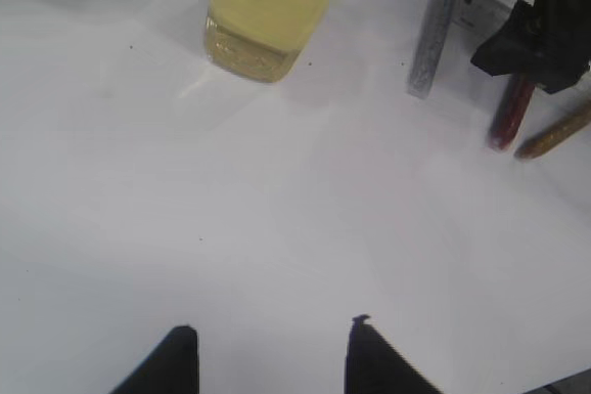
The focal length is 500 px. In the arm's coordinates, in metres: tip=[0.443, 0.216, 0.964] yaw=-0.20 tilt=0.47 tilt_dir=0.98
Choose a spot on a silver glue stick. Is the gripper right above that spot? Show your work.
Silver glue stick: at (429, 52)
Where the gripper would land: (209, 298)
Offset right in the image ≈ 0.147 m
Offset up in the image ≈ 0.166 m
Image right, in the arm's axes = (cos(yaw), sin(yaw)) = (cos(-0.20), sin(-0.20)) = (0.980, -0.199)
Image up, in the arm's axes = (-sin(yaw), cos(yaw)) = (0.199, 0.980)
Move = offset right × image right + offset up × image up = 0.147 × (0.980, -0.199) + 0.166 × (0.199, 0.980) = (0.177, 0.133) m
Goal = tip + move = (0.443, 0.216) + (0.177, 0.133) = (0.620, 0.349) m
Length of the move = √(0.177² + 0.133²) = 0.221 m
Lined up (within 0.02 m)? 0.221 ≥ 0.02, so no
